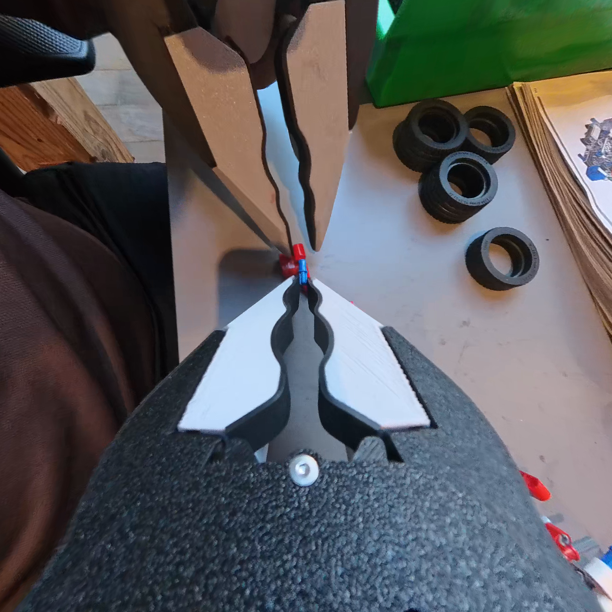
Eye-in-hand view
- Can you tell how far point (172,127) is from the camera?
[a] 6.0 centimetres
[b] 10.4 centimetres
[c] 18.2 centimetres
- c
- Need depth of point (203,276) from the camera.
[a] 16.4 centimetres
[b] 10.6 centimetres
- a
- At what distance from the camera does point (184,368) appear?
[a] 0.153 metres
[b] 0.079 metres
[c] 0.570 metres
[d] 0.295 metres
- b
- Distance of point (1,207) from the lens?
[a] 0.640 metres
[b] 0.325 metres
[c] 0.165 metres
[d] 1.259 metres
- c
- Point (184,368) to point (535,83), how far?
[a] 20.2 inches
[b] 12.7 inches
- b
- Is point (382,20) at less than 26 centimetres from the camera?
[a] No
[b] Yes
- b
